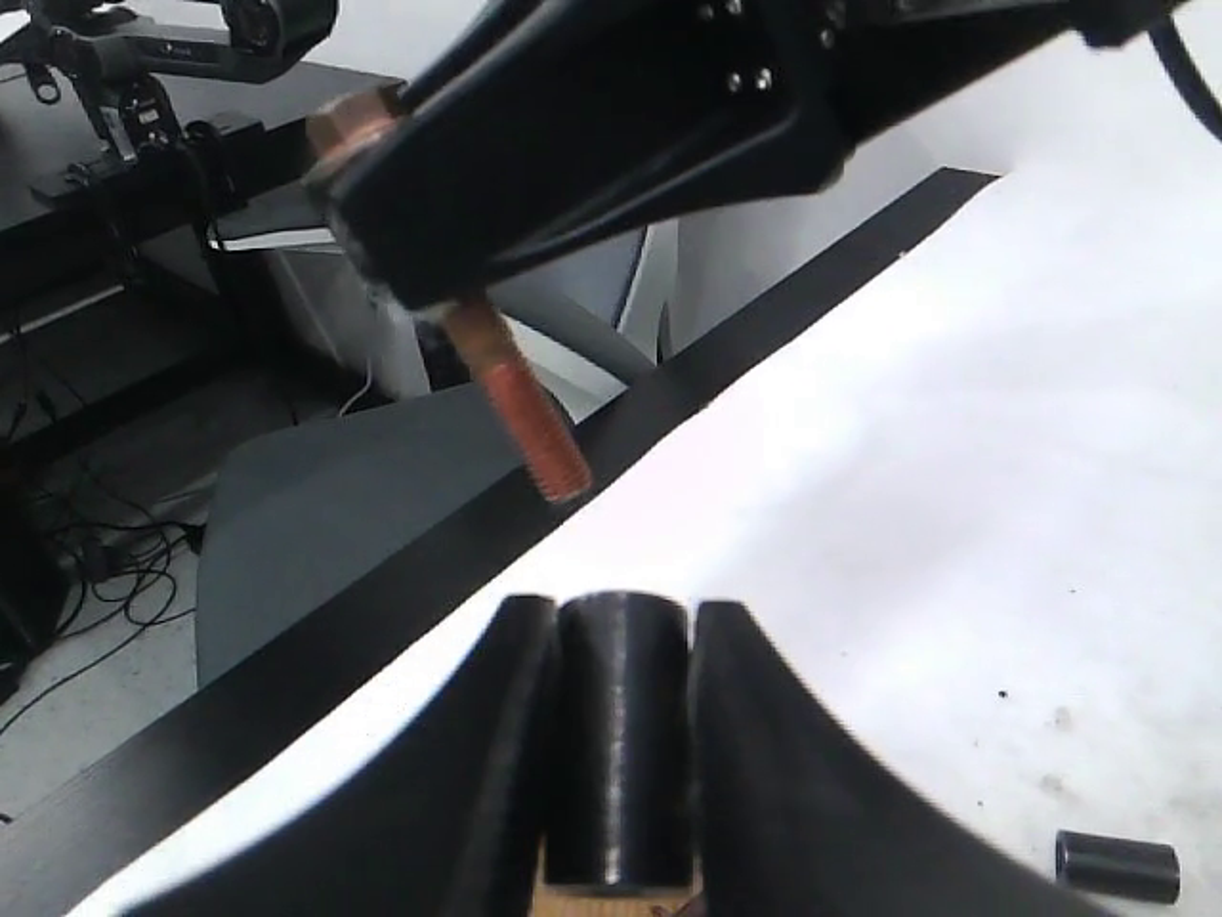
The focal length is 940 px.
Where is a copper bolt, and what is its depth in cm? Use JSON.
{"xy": [478, 329], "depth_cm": 14.8}
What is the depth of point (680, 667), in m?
0.114
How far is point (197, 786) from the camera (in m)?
0.374
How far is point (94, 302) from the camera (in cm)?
199.0
